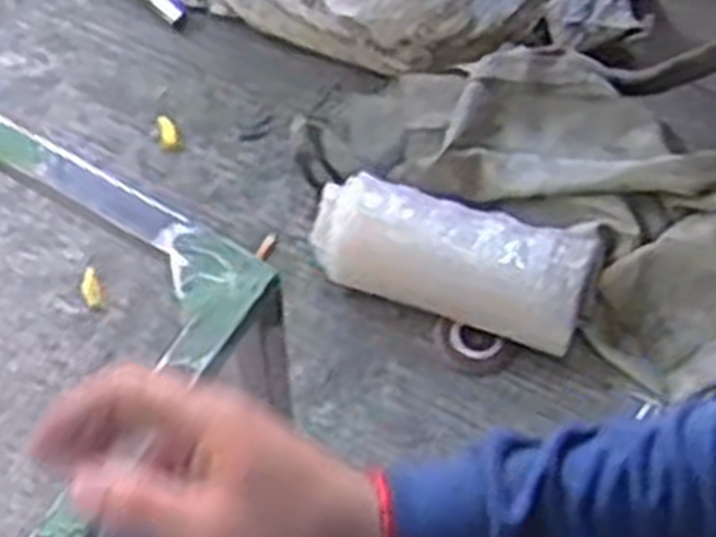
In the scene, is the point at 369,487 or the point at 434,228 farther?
the point at 434,228

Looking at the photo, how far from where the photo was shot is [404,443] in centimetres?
118.6

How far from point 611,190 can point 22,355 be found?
619 millimetres

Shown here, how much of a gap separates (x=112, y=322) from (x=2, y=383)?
126 mm

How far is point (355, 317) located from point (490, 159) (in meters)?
0.21

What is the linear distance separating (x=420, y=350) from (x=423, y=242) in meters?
0.11

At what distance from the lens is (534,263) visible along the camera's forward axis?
3.908ft

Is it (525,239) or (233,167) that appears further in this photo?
(233,167)

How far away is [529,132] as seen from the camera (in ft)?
4.20

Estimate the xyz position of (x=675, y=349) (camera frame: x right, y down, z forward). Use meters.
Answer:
(0.306, 0.078, 1.211)

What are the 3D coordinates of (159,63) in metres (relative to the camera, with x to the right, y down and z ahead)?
(-0.235, -0.242, 1.438)

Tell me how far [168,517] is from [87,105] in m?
1.02

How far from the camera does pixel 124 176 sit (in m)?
1.37

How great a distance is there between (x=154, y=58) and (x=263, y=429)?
1.02 metres

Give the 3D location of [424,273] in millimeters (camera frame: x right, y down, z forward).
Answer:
(65, 5, 1219)

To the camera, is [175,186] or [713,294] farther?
[175,186]

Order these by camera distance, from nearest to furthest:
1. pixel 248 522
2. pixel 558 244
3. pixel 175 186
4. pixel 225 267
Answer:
pixel 248 522
pixel 225 267
pixel 558 244
pixel 175 186

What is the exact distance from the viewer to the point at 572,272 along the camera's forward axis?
3.864 feet

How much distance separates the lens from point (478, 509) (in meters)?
0.49

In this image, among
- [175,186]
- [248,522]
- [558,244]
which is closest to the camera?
[248,522]

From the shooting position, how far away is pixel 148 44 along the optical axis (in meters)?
1.46

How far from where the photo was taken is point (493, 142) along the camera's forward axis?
127.7 centimetres

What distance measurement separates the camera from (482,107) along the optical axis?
4.175 feet
